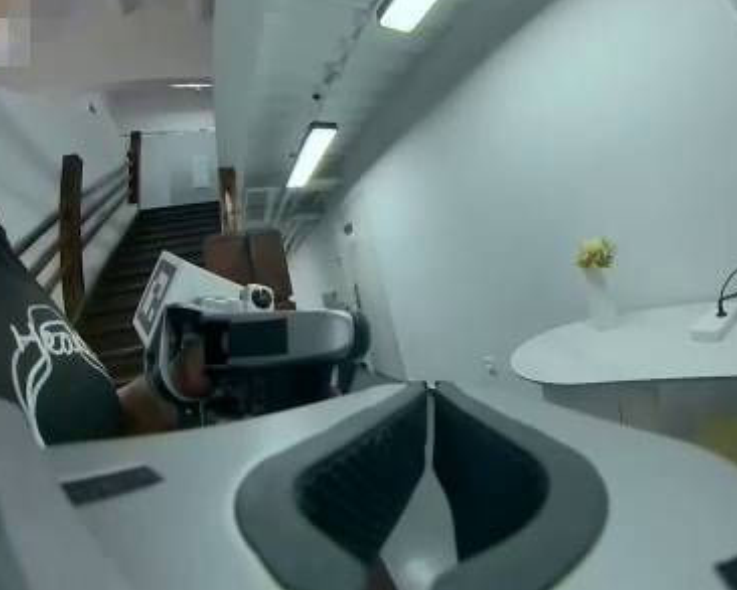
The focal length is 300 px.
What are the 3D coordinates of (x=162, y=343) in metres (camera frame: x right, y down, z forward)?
(-0.133, 0.035, 0.186)

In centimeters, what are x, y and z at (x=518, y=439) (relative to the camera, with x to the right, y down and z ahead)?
(3.7, 3.9, 7.1)

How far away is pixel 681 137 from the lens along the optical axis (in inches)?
24.50

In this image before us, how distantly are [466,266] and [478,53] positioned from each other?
1357mm

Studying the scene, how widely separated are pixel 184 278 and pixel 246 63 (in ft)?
5.781

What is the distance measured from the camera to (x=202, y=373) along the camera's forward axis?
0.643ft

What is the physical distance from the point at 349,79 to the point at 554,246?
6.262ft

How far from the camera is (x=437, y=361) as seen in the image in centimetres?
253.1

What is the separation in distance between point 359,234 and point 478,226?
6.188ft

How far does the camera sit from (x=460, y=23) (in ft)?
4.437

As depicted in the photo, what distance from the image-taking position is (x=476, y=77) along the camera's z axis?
54.94 inches

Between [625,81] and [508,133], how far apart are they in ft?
2.166

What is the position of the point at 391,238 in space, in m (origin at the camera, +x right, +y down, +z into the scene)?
(0.208, -0.519, 2.782)

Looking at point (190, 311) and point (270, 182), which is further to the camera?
point (270, 182)

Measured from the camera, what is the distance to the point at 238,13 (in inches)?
39.13

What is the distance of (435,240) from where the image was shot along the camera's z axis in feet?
7.081

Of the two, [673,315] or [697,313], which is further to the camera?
[673,315]

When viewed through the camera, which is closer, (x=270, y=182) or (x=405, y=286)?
(x=405, y=286)

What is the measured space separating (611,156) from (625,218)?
270mm

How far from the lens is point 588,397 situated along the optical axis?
696mm

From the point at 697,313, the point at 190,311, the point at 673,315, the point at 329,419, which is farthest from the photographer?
the point at 673,315

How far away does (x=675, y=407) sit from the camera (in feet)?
1.789

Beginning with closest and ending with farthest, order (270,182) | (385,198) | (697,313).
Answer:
(697,313) < (385,198) < (270,182)
